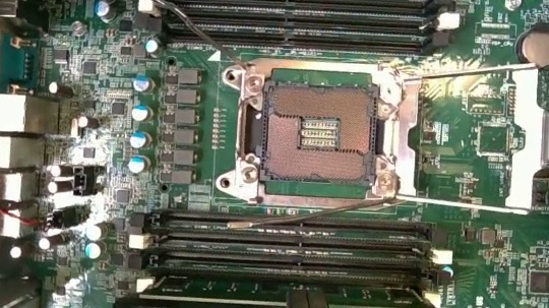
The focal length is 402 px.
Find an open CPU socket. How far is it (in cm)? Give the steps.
Location: (315, 127)
Endpoints: (386, 199), (390, 65)
Span in the image = sqrt((390 - 386)**2 + (199 - 65)**2) = 134 px
Real span ~ 7.0 cm
Depth = focal length * real span / span in the image = 402 * 7.0 / 134 = 21.0 cm
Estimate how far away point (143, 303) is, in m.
0.206
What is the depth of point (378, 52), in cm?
21.0
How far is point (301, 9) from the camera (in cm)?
20.9
